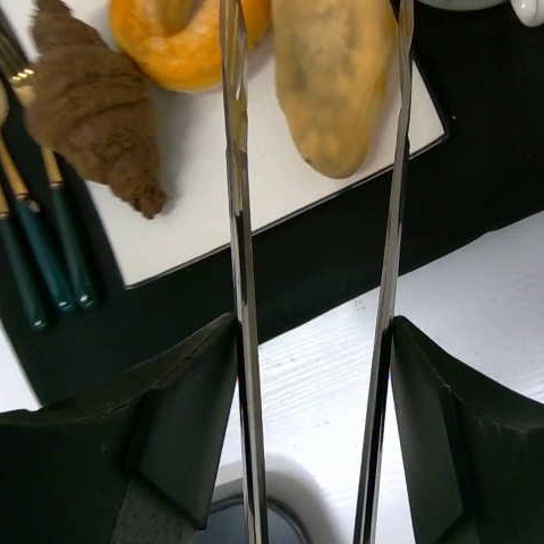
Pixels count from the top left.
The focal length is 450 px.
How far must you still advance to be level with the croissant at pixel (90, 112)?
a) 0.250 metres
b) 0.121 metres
b) 0.121 metres
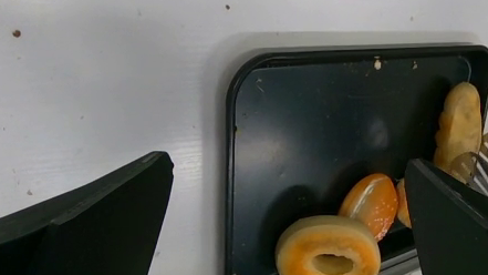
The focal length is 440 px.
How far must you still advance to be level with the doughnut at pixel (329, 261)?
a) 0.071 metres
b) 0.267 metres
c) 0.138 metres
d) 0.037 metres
a) 0.071 metres
